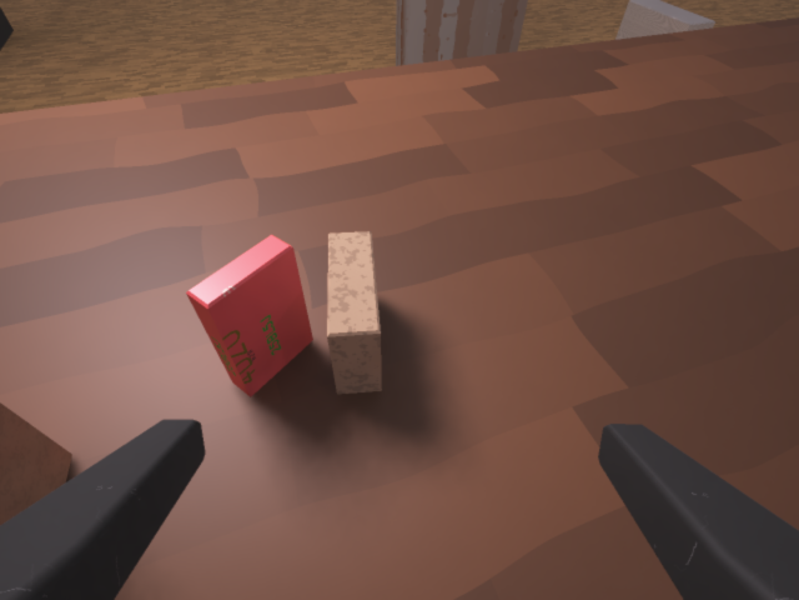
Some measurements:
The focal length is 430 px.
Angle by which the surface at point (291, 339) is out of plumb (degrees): 0
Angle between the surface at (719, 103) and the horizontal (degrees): 0
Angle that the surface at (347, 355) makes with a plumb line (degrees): 0
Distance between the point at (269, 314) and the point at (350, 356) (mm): 31
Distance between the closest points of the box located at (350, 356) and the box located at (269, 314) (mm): 10
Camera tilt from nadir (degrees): 42
